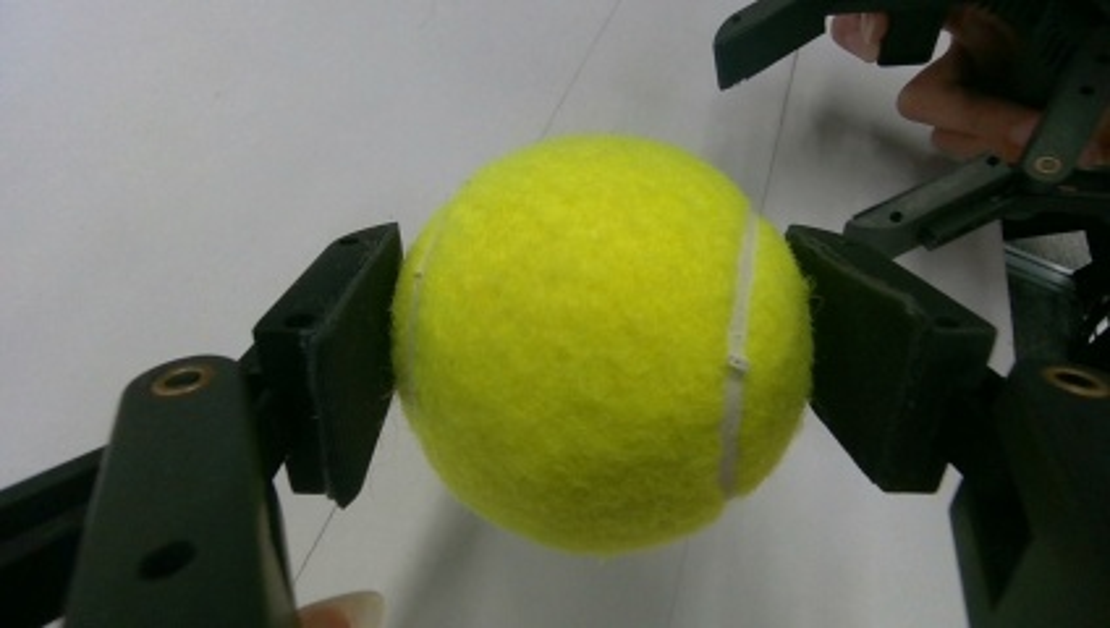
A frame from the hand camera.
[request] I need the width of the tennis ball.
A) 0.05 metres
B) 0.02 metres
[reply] A)
